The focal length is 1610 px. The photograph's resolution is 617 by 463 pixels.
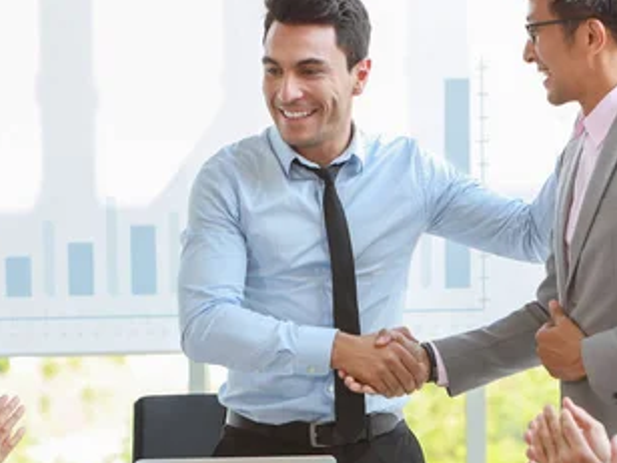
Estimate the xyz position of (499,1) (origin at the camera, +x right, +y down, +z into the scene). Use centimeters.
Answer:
(63, -75, 529)

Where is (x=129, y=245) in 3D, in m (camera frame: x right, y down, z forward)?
(-0.57, 0.04, 5.15)

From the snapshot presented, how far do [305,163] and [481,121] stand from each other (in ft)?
4.28

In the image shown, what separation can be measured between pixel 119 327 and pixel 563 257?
196 cm

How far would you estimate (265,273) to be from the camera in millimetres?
3991

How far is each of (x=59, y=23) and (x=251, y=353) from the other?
1.78 meters

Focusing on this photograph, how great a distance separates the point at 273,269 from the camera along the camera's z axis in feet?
13.0

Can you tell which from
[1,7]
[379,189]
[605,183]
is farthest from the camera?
[1,7]

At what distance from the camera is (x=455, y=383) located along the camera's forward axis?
4027 mm

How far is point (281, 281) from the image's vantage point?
398 centimetres

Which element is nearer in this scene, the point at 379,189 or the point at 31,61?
the point at 379,189

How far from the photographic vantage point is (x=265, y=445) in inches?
153

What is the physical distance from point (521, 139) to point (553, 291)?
4.45 ft

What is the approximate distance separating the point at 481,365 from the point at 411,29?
145cm

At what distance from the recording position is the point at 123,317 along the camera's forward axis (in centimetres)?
516

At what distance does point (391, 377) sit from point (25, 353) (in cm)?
173

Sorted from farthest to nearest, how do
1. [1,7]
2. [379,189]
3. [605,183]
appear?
1. [1,7]
2. [379,189]
3. [605,183]

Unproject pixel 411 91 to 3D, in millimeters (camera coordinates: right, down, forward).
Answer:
(326, -442, 5097)

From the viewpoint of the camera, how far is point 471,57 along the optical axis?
202 inches

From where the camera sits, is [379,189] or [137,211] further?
[137,211]

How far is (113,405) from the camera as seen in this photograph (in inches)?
215

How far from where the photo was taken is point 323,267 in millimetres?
3958

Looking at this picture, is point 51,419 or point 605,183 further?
point 51,419
